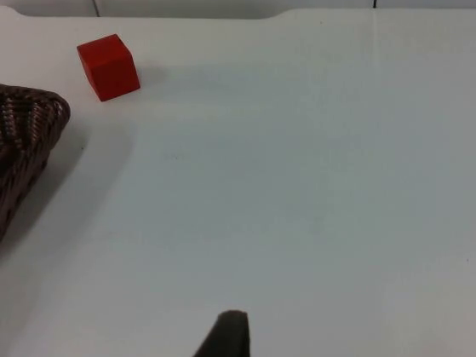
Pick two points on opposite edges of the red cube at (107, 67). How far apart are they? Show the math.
True size ≈ 5.4 cm
Edges: (86, 75), (133, 59)
Size in the image = √((133 - 86)² + (75 - 59)²) = 50 px
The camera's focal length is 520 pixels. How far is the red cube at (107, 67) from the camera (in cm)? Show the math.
Distance from the camera = focal length × true size / size in the image = 520 × 5.4 / 50 = 56.2 cm
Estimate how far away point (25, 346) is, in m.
0.414
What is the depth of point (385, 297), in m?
0.432
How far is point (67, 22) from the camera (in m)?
0.721
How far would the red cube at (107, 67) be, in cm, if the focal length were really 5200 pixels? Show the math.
Distance from the camera = focal length × true size / size in the image = 5200 × 5.4 / 50 = 561.6 cm
